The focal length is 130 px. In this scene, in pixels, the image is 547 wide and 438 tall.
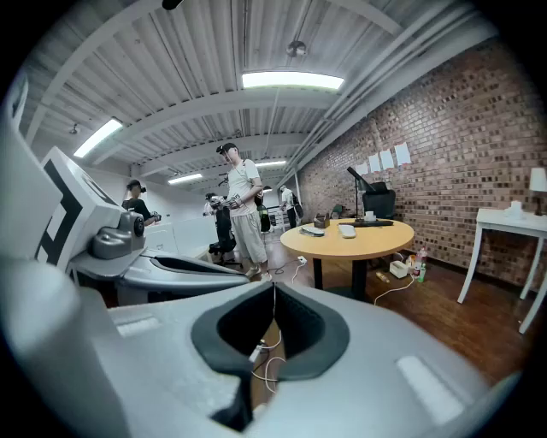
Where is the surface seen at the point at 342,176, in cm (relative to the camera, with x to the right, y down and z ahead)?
(155.4, -99.7, 271.7)

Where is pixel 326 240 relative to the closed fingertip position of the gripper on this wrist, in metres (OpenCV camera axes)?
(0.318, 0.076, 0.635)

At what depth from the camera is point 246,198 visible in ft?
4.495

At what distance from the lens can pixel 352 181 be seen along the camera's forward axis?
2.432 meters

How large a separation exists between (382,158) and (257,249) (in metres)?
2.352

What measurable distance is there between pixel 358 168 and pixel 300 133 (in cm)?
204.1

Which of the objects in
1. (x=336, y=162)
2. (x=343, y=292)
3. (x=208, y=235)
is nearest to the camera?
(x=208, y=235)

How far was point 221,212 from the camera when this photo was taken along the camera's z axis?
1.792 m

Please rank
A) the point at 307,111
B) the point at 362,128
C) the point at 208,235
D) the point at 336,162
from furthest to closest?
1. the point at 336,162
2. the point at 307,111
3. the point at 362,128
4. the point at 208,235

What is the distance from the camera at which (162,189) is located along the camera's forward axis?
12.783 feet

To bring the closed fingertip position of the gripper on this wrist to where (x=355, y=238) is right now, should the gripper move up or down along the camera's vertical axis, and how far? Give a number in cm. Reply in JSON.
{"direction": "down", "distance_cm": 5.7}

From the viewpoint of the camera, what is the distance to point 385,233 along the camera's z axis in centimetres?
64.5

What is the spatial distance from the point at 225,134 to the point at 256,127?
2.657ft

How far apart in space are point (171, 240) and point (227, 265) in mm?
1678

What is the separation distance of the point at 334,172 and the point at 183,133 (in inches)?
146.83

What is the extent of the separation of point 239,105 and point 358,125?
213.1cm

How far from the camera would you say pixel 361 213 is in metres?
2.339

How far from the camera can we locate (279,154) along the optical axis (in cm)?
448.8

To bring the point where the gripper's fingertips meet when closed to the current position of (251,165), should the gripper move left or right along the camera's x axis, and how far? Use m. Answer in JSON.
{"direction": "left", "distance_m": 0.268}

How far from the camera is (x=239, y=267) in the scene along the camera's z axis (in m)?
2.171

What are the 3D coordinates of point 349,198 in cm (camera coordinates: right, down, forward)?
(165.6, -45.8, 261.0)

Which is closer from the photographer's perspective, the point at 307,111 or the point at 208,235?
the point at 208,235

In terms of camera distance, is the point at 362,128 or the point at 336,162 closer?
the point at 362,128

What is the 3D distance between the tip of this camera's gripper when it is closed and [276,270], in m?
2.021

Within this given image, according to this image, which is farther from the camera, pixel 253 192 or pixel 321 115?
pixel 321 115

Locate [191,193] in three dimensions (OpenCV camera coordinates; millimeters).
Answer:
(-3657, -1118, 4949)

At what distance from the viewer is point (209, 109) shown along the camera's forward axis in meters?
1.484
